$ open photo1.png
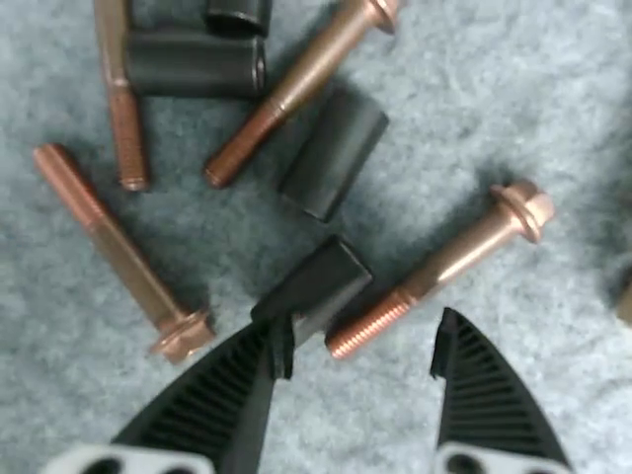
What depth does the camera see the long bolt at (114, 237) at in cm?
13 cm
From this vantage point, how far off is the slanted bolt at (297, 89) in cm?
12 cm
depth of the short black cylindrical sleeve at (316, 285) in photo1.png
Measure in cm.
13 cm
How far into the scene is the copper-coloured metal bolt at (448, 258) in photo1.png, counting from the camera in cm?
13 cm
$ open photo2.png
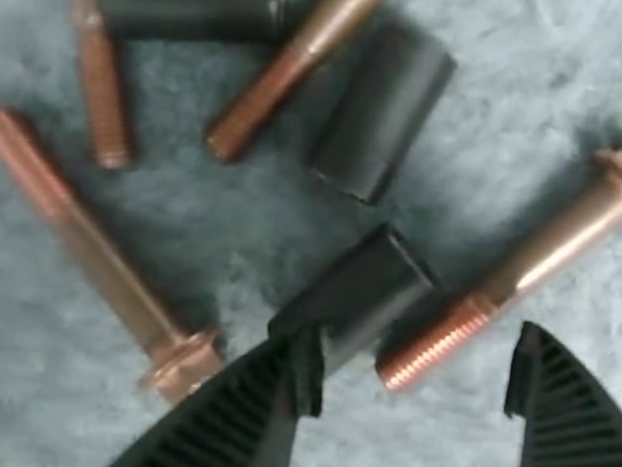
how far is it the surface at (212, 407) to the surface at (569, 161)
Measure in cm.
9 cm
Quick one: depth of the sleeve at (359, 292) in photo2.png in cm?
12 cm
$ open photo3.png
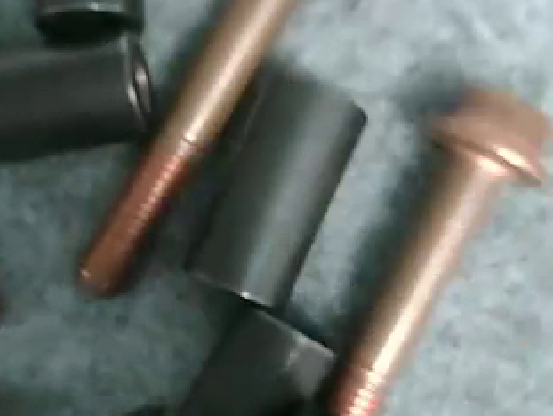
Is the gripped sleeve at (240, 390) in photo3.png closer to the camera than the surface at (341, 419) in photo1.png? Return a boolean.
True
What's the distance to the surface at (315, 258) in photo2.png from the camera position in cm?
13 cm
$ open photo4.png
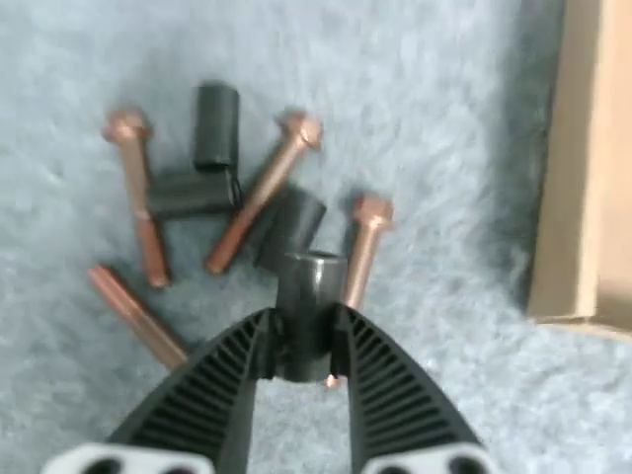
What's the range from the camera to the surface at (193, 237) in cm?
19 cm
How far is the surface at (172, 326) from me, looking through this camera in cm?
18 cm
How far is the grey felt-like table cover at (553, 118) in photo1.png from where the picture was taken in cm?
13 cm
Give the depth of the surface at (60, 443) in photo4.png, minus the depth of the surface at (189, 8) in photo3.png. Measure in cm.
4 cm
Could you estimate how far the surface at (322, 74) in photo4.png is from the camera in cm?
20 cm
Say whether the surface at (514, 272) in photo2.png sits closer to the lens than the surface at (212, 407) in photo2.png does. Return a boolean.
False
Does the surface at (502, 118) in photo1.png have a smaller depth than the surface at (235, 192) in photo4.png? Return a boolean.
True
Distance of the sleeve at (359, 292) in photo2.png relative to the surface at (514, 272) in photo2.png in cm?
3 cm
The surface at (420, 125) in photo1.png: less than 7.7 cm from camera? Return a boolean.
False
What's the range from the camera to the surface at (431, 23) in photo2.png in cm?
13 cm
